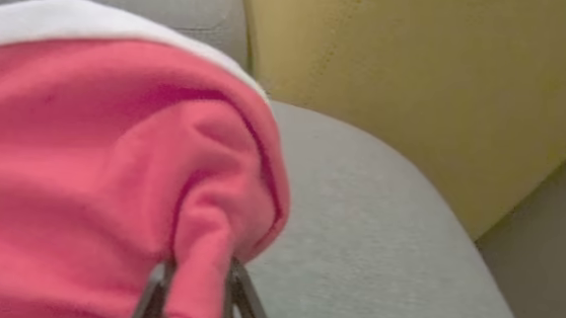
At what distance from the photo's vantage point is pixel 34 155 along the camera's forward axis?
12.7cm

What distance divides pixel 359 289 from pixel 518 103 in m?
0.285

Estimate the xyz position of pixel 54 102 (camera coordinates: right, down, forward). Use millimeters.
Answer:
(-60, -15, 128)

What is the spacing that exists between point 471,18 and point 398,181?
13.5 cm

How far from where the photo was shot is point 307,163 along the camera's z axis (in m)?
0.307

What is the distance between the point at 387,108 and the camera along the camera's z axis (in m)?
0.437

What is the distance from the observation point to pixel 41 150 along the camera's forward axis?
5.06 inches

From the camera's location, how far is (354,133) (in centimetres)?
38.4

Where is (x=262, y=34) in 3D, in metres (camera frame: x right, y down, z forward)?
(-0.023, -0.119, 0.514)

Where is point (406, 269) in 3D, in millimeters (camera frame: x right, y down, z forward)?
(62, 57, 264)

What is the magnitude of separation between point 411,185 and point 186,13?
0.243m

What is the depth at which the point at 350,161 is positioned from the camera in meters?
0.335

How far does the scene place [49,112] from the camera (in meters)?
0.129

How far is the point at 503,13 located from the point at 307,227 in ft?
0.784

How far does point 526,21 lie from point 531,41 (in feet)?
0.057

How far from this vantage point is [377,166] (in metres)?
0.349

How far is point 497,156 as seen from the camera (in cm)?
49.2

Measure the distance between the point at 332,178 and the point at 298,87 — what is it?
16.8cm
